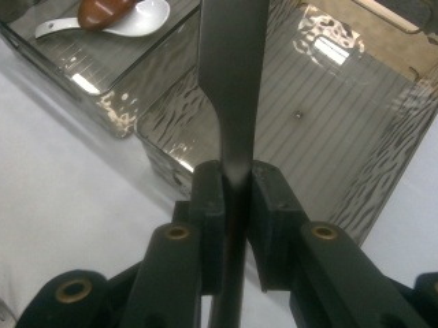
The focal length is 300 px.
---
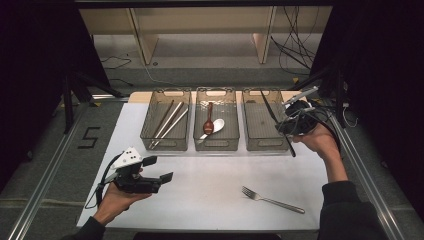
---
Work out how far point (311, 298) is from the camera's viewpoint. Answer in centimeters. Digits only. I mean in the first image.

6.5

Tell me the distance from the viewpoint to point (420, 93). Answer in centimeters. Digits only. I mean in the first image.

27.1

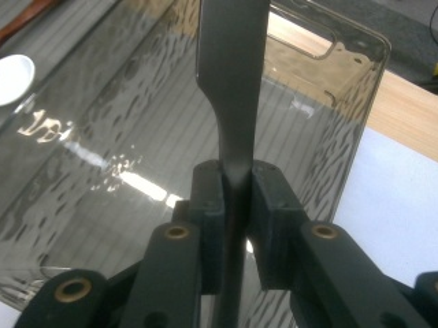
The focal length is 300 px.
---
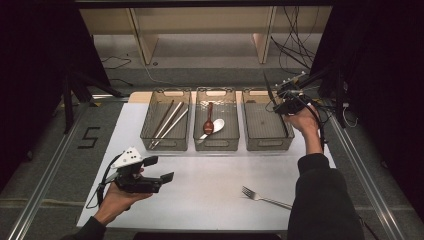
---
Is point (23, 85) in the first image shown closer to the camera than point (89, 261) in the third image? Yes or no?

no

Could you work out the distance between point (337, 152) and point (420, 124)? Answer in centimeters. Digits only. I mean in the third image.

16.5

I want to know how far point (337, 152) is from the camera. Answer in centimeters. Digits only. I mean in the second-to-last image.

21.0

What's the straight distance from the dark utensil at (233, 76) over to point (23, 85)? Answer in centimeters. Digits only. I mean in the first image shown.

27.3

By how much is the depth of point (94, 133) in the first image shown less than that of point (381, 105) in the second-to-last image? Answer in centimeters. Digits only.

5.1

